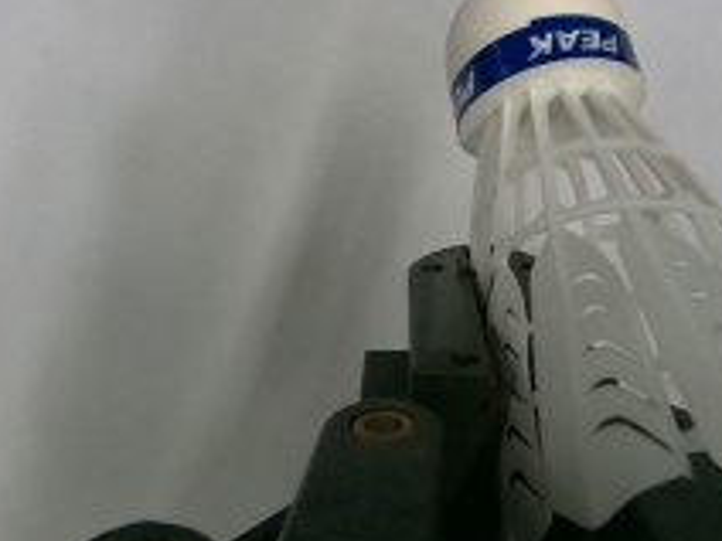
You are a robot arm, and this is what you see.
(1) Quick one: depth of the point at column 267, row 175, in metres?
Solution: I'd say 0.192 metres.
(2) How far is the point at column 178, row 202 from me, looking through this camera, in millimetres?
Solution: 193 millimetres.
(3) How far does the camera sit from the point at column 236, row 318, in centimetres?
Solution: About 19.2 centimetres from the camera.
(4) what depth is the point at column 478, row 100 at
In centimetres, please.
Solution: The depth is 8.3 centimetres.
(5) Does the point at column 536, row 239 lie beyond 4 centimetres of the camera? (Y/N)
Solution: Y
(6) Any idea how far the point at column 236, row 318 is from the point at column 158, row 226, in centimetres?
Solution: roughly 3.1 centimetres
